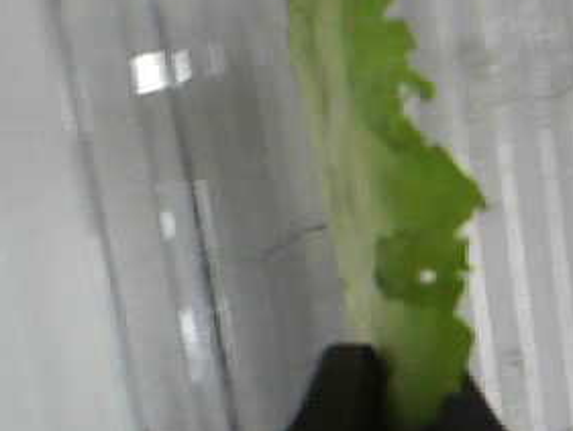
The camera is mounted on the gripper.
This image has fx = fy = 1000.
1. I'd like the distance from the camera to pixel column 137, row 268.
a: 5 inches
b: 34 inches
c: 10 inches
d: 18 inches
c
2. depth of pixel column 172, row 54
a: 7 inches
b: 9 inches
b
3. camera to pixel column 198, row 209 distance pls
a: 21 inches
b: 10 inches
b
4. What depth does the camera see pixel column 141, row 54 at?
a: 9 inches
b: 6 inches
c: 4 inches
a
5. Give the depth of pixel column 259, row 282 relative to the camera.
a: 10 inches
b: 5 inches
a
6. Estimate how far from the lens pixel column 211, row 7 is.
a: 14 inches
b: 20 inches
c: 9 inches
c
